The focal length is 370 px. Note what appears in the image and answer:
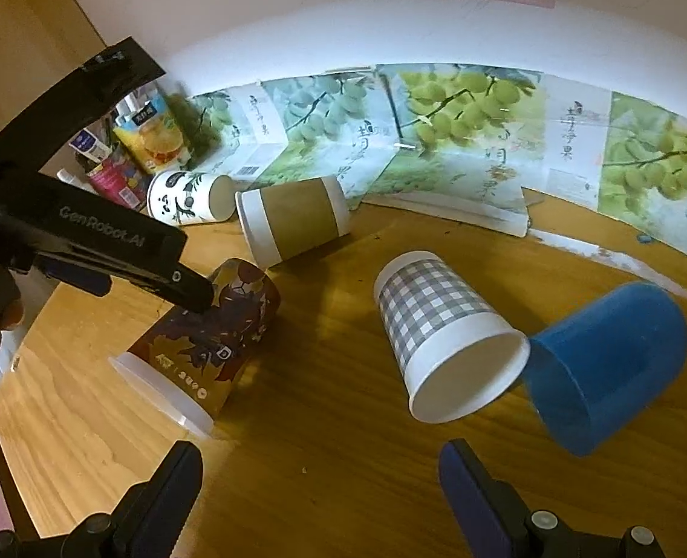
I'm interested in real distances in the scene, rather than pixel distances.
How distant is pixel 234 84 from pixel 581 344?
44.9cm

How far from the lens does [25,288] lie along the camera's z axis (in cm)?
46.8

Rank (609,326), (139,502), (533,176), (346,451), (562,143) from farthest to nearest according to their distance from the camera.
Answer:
(533,176)
(562,143)
(346,451)
(609,326)
(139,502)

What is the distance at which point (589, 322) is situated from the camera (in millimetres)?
159

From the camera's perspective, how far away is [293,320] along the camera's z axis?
10.97 inches

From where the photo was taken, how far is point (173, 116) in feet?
1.528

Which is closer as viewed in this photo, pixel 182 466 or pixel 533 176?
pixel 182 466

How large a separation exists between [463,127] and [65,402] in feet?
1.616

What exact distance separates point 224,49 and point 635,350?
0.471 m

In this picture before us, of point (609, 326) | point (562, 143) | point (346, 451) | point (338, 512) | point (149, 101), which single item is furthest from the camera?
point (149, 101)

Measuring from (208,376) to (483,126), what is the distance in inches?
12.25

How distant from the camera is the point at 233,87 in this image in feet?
1.358

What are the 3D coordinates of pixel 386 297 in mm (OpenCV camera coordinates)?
(25, 10, 213)

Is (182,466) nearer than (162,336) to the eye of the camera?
Yes

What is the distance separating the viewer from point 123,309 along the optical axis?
35.6 centimetres

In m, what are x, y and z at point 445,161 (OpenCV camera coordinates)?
(0.101, -0.119, 0.350)

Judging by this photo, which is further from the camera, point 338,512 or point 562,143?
point 562,143

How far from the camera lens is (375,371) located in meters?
0.235

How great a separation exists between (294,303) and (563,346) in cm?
19.7

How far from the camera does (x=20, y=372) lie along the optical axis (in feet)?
1.211

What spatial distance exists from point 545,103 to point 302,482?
342 millimetres

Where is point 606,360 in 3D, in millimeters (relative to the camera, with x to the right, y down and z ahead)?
(126, 32, 142)

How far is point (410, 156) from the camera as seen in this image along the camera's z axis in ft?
1.211
